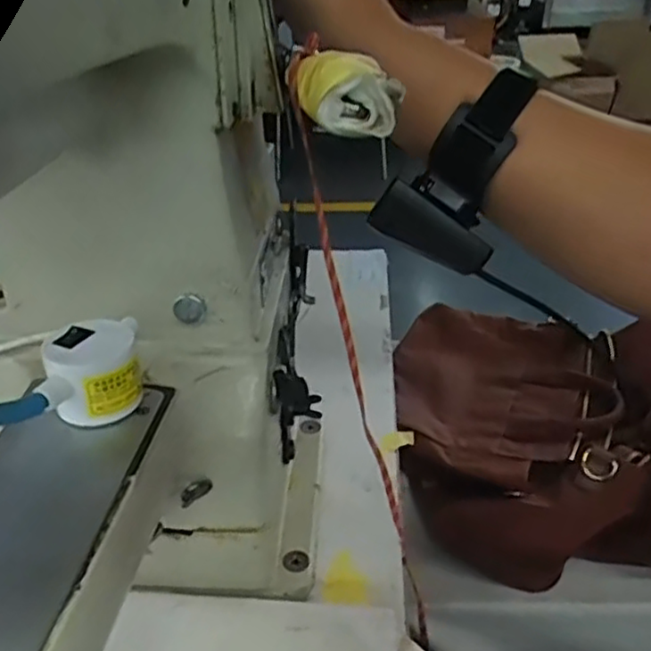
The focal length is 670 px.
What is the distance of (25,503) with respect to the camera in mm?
242

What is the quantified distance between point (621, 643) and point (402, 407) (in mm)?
303

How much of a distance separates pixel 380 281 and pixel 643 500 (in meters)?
0.326

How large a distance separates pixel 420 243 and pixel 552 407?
422 mm

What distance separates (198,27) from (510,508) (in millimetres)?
498

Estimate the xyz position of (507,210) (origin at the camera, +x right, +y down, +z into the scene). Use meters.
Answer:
(0.101, -0.063, 0.371)

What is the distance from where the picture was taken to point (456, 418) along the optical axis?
28.75 inches

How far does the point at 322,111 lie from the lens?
266mm

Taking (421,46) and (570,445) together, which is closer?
(421,46)

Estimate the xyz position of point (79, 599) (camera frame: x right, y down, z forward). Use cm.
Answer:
(-7.7, 8.6, 21.2)

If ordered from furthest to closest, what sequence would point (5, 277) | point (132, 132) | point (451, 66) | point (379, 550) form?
point (379, 550)
point (451, 66)
point (5, 277)
point (132, 132)

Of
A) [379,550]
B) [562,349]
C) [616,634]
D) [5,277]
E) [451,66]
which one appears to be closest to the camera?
[5,277]

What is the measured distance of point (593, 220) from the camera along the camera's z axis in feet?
1.140

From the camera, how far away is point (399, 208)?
373 millimetres

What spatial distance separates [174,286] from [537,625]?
51.4cm

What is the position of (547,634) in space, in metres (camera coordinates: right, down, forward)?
(0.210, 0.292, 0.636)

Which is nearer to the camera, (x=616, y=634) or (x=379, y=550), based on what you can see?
(x=379, y=550)

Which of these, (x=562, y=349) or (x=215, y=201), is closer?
(x=215, y=201)

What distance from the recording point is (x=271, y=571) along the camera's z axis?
0.388m

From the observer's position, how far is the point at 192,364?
318mm

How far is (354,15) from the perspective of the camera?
355 mm

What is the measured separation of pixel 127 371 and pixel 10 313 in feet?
0.292

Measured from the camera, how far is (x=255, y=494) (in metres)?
0.348
